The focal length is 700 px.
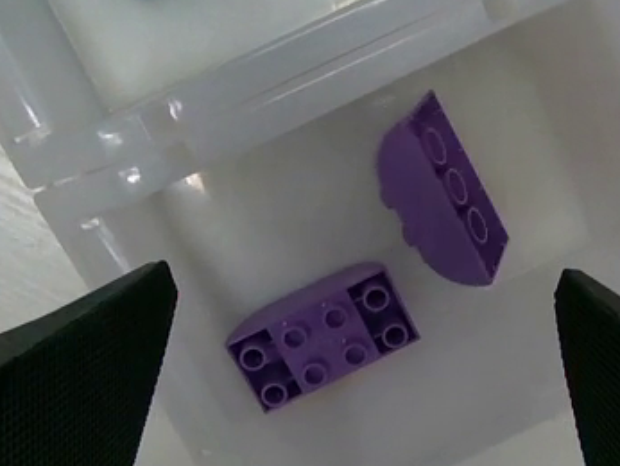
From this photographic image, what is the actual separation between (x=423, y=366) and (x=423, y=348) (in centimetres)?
1.2

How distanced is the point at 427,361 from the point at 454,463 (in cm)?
4.7

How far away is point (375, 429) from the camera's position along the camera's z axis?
224 mm

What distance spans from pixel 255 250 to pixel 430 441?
0.321 feet

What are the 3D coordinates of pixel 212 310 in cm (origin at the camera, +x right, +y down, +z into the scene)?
(-3.5, 2.8, 26.1)

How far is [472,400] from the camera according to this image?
0.697ft

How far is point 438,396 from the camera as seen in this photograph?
0.223m

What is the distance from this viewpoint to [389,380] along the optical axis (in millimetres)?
249

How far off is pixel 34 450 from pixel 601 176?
191mm

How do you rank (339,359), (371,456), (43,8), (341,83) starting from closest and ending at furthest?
1. (341,83)
2. (371,456)
3. (43,8)
4. (339,359)

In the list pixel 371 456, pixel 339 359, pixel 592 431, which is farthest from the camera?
pixel 339 359

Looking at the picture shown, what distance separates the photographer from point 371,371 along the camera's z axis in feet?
0.859

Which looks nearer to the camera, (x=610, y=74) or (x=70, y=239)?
(x=610, y=74)

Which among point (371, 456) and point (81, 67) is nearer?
point (371, 456)

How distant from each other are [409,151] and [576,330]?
0.345 ft

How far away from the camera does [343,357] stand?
253 millimetres

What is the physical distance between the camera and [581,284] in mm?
131

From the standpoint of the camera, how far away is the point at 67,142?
191 millimetres

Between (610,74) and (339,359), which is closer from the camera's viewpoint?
(610,74)

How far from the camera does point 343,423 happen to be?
0.237 metres

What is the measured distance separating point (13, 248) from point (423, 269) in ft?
0.491

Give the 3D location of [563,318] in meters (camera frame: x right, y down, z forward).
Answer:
(0.053, 0.018, 0.142)

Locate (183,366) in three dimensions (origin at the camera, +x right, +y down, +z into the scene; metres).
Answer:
(-0.039, 0.042, 0.231)
